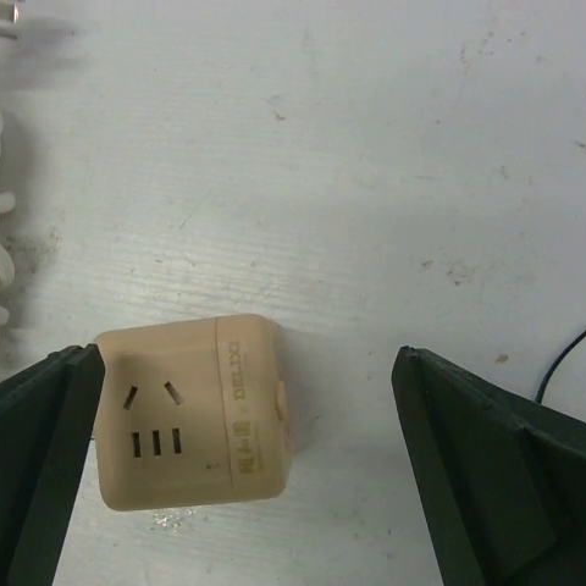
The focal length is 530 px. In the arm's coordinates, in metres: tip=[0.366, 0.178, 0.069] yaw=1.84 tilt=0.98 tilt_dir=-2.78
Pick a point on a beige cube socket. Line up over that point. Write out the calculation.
Beige cube socket: at (192, 409)
Where the gripper would land: (253, 356)
Gap right in the picture ~ -0.018 m
Gap up in the picture ~ -0.017 m
Picture right, in the arm's axes = (cos(yaw), sin(yaw)) = (cos(1.84), sin(1.84)) = (-0.266, 0.964)
Picture up, in the arm's axes = (-sin(yaw), cos(yaw)) = (-0.964, -0.266)
Move = gap right * picture right + gap up * picture up = -0.018 * (-0.266, 0.964) + (-0.017) * (-0.964, -0.266) = (0.021, -0.013) m
Goal = tip + move = (0.366, 0.178) + (0.021, -0.013) = (0.387, 0.165) m
Distance to move = sqrt(0.021**2 + (-0.013)**2) = 0.025 m
Lined up before the move (within 0.02 m)? 0.025 >= 0.02, so no
